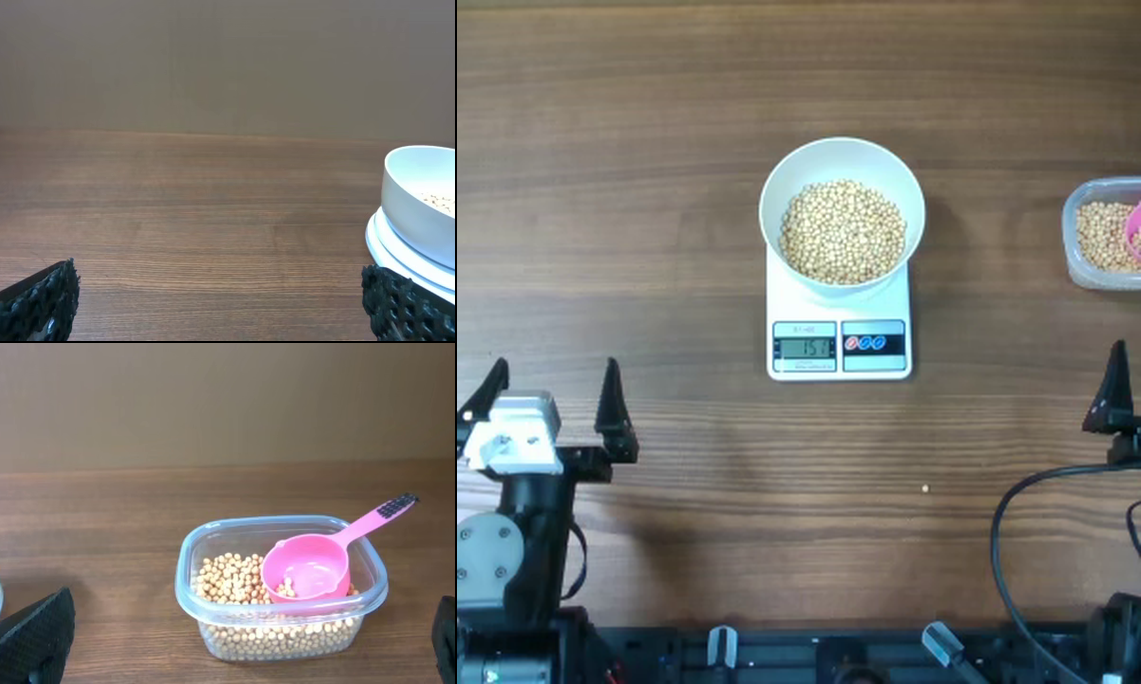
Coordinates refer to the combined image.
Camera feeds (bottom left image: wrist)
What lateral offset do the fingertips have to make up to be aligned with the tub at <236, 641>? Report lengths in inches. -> Left 0.6 inches.
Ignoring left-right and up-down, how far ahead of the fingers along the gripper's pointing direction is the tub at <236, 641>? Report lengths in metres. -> 0.121 metres.
